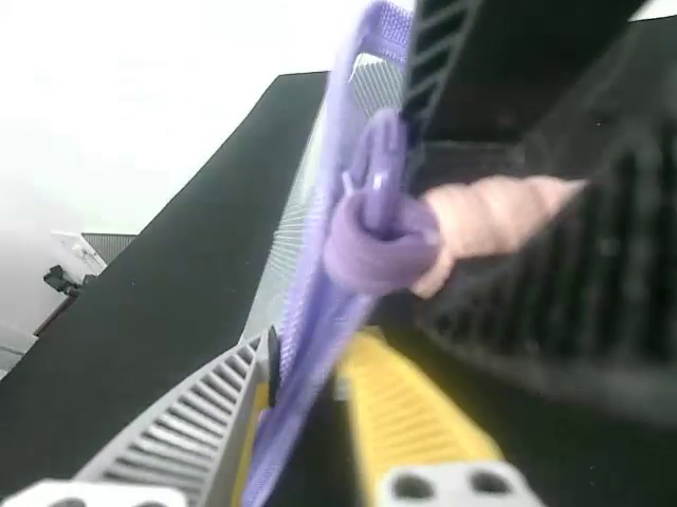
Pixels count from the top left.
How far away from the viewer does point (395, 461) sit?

About 8.0cm.

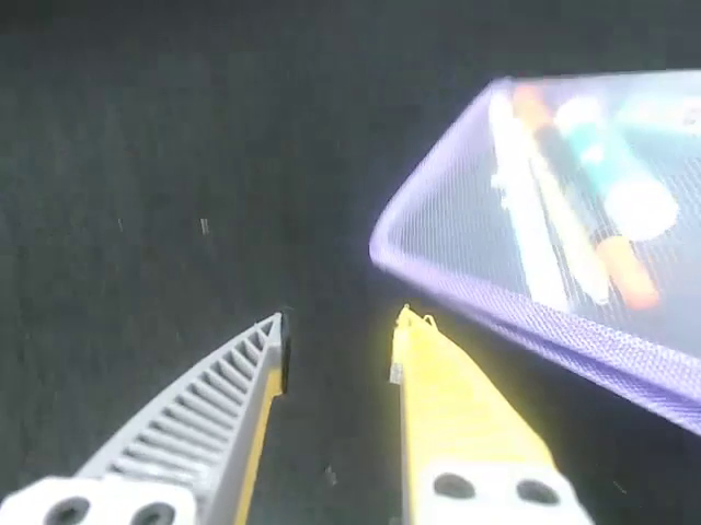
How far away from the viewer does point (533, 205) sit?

About 23.7cm.

